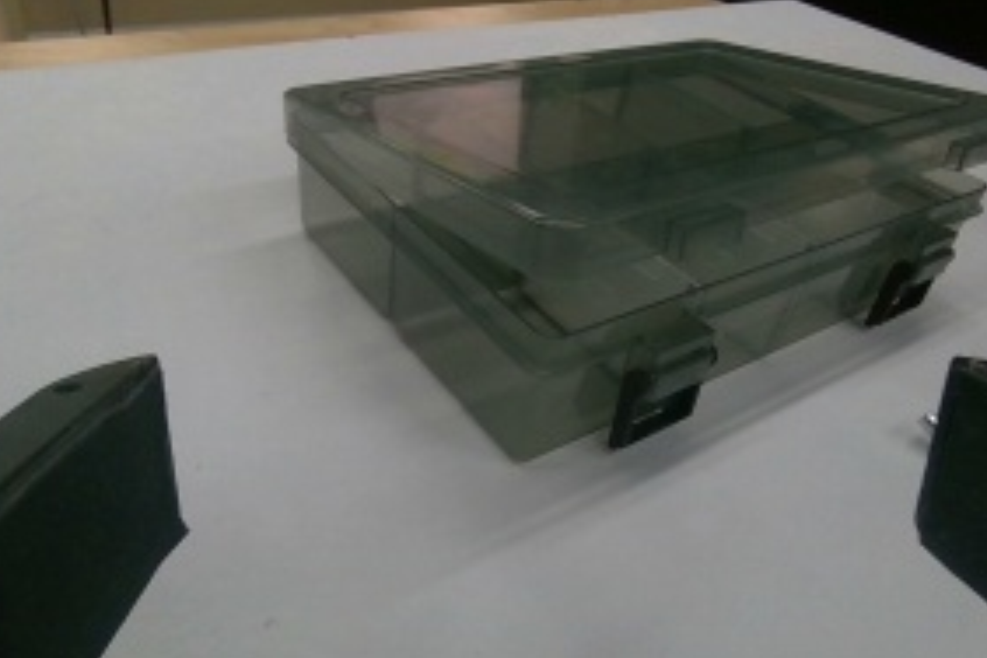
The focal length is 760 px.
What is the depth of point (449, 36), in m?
0.45
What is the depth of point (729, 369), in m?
0.23
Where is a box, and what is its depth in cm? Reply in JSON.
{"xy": [635, 229], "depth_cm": 17.1}
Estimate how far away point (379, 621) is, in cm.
15.5
